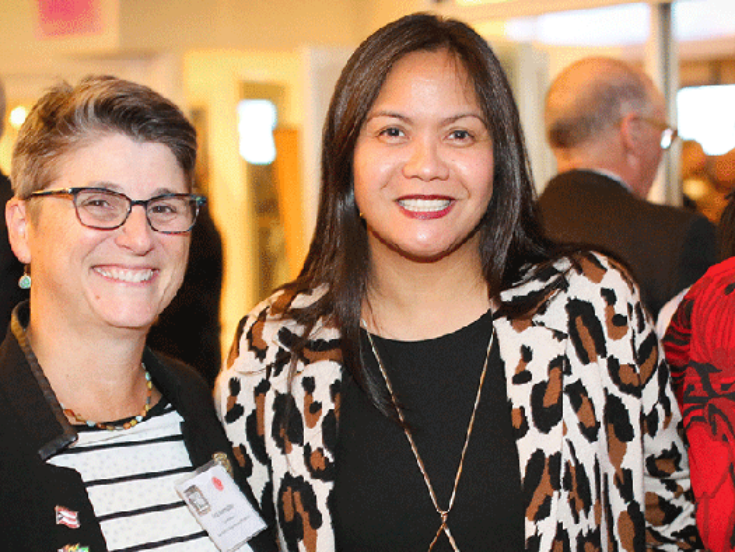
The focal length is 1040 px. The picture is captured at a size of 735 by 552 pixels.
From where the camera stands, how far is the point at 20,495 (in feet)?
5.56

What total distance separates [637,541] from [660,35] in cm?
432

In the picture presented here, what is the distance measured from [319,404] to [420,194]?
461mm

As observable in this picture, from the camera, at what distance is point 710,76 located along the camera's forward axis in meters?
5.61

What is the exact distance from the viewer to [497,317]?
2.08 metres

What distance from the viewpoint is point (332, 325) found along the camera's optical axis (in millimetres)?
2172

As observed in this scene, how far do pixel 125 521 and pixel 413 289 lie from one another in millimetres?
739

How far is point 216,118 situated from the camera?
25.7ft

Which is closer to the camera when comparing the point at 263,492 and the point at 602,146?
the point at 263,492

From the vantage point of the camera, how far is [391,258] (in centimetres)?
219

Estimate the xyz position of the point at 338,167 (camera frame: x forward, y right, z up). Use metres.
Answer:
(2.14, -0.06, 0.22)

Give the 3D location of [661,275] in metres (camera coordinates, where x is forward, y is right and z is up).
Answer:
(3.46, 0.99, 0.00)

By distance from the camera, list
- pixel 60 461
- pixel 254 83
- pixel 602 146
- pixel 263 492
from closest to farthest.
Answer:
pixel 60 461 → pixel 263 492 → pixel 602 146 → pixel 254 83

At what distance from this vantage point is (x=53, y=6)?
6919 millimetres

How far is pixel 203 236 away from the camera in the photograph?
403 centimetres

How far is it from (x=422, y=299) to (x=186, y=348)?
6.80ft

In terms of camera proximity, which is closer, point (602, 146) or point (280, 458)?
point (280, 458)

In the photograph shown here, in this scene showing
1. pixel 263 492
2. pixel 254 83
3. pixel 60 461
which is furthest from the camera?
pixel 254 83

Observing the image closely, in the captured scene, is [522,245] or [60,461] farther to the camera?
[522,245]

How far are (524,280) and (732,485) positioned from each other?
571mm

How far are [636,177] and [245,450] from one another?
8.41ft

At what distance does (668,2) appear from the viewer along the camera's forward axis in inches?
224

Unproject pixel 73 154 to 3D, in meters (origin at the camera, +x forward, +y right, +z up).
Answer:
(1.82, -0.50, 0.21)
